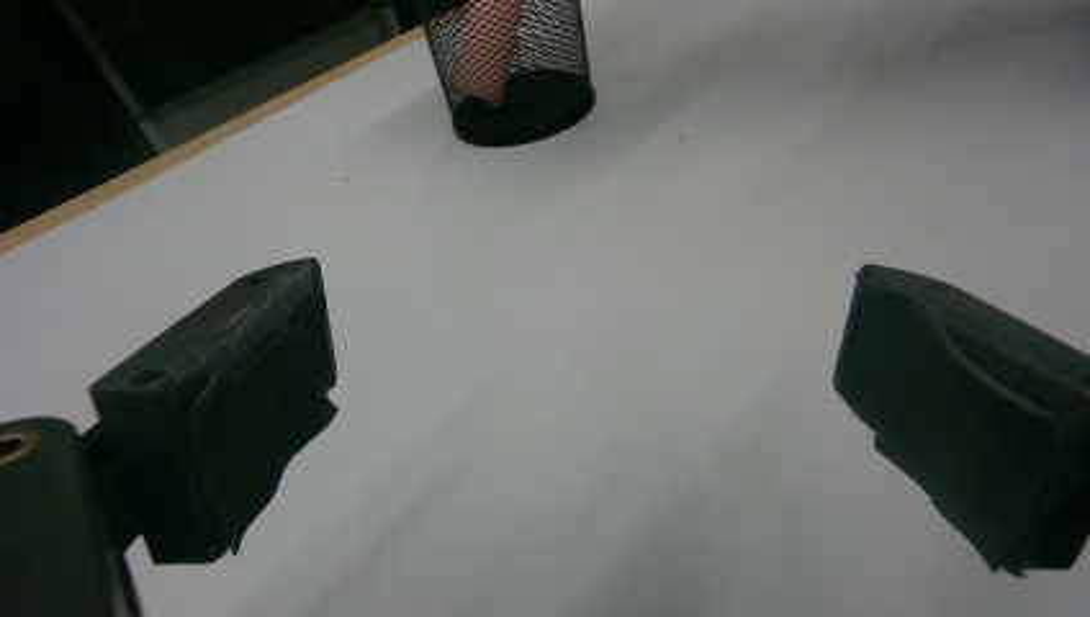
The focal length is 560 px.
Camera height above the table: 5.4 inches
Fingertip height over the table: 2.6 inches
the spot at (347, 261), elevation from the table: 0.0 inches
